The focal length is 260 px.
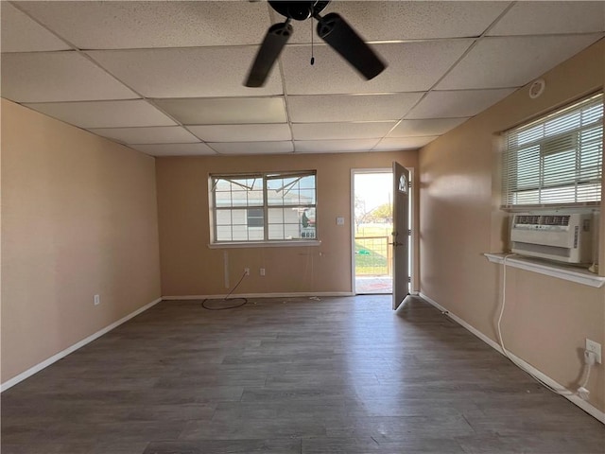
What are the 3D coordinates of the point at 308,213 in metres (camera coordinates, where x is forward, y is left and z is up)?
(4.28, -0.10, 0.22)

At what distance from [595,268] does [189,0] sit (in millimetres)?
2710

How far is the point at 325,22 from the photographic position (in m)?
1.07

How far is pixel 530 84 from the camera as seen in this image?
79.8 inches

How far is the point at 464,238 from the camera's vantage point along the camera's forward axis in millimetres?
2926

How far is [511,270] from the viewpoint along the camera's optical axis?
2254mm

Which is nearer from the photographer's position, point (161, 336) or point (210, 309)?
point (161, 336)

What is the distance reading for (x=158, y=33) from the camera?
55.6 inches

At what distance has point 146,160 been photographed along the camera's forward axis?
3.91 m

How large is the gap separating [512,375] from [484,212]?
1.41m

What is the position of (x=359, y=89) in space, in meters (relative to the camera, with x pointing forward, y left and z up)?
(2.05, -0.44, 1.07)

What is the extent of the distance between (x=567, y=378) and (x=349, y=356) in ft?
4.96

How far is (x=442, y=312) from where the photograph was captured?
339 cm

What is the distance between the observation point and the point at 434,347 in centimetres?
252

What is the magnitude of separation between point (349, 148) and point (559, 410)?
10.7ft

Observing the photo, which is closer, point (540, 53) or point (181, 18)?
point (181, 18)

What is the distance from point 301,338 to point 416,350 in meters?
1.12

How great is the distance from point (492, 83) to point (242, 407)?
2.99m

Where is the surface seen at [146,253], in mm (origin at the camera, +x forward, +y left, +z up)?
(3830, 2270, -391)

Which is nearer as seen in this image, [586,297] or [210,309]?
[586,297]

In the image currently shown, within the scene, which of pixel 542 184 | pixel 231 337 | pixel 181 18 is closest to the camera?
pixel 181 18

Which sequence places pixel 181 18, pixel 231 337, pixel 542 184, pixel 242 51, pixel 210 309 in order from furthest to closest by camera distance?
pixel 210 309 → pixel 231 337 → pixel 542 184 → pixel 242 51 → pixel 181 18

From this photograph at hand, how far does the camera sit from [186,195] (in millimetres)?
4145
